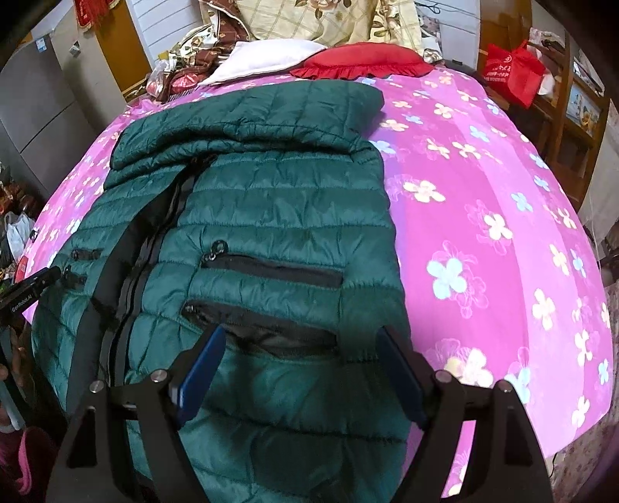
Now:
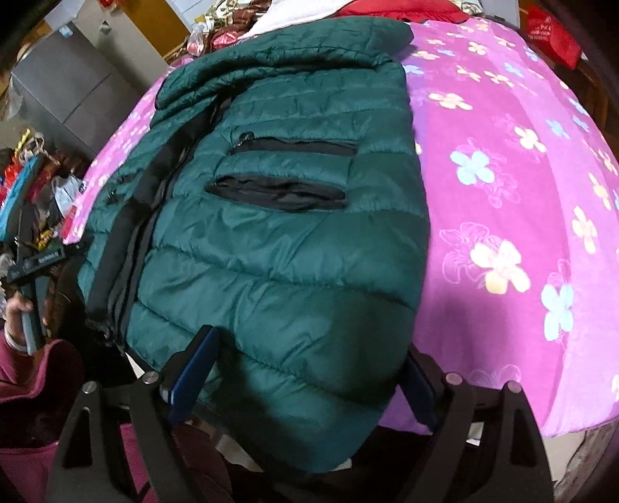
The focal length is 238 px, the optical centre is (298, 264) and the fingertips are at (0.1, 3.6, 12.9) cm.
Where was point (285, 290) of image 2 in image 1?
[294, 443]
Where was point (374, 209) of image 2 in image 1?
[366, 357]
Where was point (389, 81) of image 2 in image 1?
[369, 178]
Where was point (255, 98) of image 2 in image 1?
[223, 184]
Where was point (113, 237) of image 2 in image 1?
[81, 345]
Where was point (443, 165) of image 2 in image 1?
[421, 280]
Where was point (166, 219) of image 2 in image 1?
[141, 340]
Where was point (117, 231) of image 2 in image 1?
[85, 340]
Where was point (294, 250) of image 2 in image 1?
[299, 405]
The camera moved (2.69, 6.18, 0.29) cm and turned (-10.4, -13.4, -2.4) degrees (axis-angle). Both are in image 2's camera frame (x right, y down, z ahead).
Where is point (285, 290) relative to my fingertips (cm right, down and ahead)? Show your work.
In image 1: (294, 443)
Lens distortion: too large to triangulate
Estimated depth ≈ 11.1 cm
Right of the camera = (x - centre x) * depth / focal length = (285 - 298) * 11.1 / 238 = -0.6 cm
Down from the camera = (y - centre y) * depth / focal length = (290 - 264) * 11.1 / 238 = 1.2 cm
Offset = (right, down, depth) - fingertips = (-0.6, 1.2, 11.1) - (0.1, 3.6, 12.9) = (-0.7, -2.4, -1.8) cm
Would closing now pinch that exact spot? no
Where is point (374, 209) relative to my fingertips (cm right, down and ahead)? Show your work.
In image 1: (366, 357)
Lens distortion: too large to triangulate
Estimated depth ≈ 11.5 cm
Right of the camera ≈ 3.9 cm
Down from the camera ≈ -2.8 cm
Offset = (right, down, depth) - fingertips = (3.9, -2.8, 11.5) - (0.1, 3.6, 12.9) = (3.8, -6.4, -1.4) cm
Would closing now pinch that exact spot? no
